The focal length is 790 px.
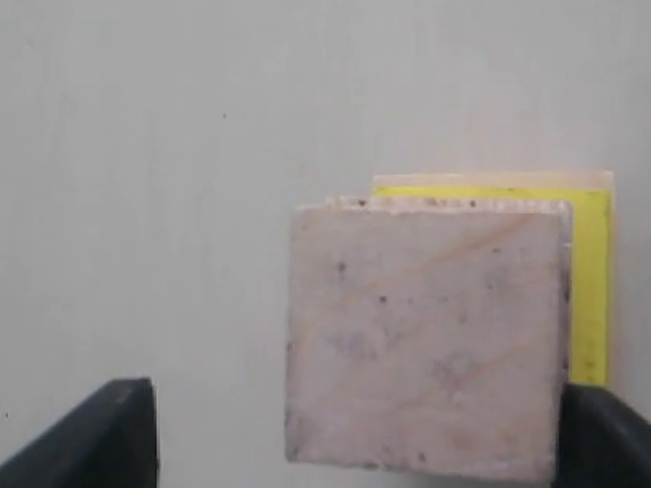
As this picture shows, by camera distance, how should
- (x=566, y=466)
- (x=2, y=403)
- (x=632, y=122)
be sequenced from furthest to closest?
(x=2, y=403) > (x=632, y=122) > (x=566, y=466)

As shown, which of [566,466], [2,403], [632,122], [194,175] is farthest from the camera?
[2,403]

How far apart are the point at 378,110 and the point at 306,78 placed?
1.49 inches

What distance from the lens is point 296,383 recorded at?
0.12 m

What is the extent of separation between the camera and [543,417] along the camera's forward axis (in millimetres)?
112

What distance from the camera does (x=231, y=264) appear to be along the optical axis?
372 millimetres

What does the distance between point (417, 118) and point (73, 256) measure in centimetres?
18.1

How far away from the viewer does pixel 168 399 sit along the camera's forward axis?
0.38 meters

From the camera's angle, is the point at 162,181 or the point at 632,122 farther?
the point at 162,181

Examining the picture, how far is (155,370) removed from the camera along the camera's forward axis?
1.254 ft

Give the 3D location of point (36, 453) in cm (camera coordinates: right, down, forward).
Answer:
(-3.3, 2.4, 9.4)

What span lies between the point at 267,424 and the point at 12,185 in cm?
17.6

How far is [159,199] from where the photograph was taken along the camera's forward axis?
383 millimetres

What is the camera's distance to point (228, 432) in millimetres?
371

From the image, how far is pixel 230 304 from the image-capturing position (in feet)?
1.22

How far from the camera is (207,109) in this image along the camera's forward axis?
376 mm

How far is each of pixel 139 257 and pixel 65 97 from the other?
89mm

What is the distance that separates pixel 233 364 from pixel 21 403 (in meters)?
0.11

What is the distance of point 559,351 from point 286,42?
0.28 metres

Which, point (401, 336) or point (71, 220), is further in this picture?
point (71, 220)

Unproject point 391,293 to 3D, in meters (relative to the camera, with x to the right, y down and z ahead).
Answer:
(0.010, 0.007, 0.117)

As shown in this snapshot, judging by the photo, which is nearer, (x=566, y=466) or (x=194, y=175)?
(x=566, y=466)

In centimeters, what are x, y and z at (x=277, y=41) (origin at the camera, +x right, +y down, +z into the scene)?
(-2.2, -9.4, 36.7)
